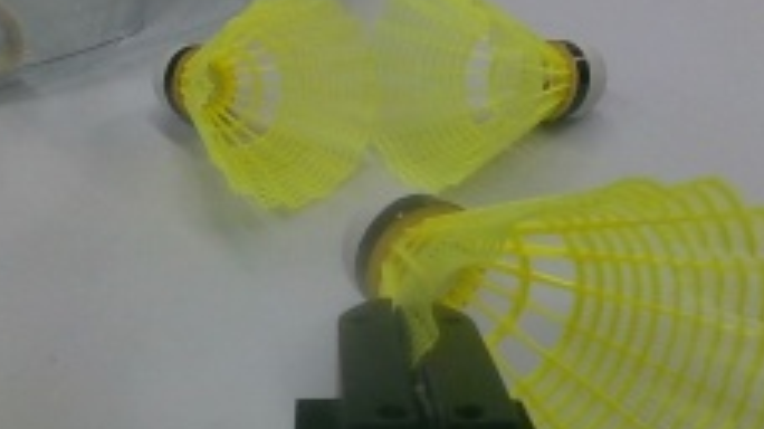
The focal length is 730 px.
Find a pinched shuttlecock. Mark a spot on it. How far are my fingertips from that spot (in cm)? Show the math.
Where the fingertips would meet: at (392, 356), depth ≈ 11.2 cm
Pinched shuttlecock: at (269, 88), depth ≈ 25.0 cm
Forward = object depth - fingertip depth = 25.0 - 11.2 = 13.8 cm
Right of the fingertips ≈ -3.1 cm
Down from the fingertips ≈ -8.4 cm
Distance = √(forward² + right² + down²) = √(13.8² + (-3.1)² + (-8.4)²) = 16.5 cm
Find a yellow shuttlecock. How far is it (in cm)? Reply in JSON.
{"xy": [645, 363], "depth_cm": 16.3}
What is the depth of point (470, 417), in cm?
8.3
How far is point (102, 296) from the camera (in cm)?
21.2
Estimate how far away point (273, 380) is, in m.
0.189
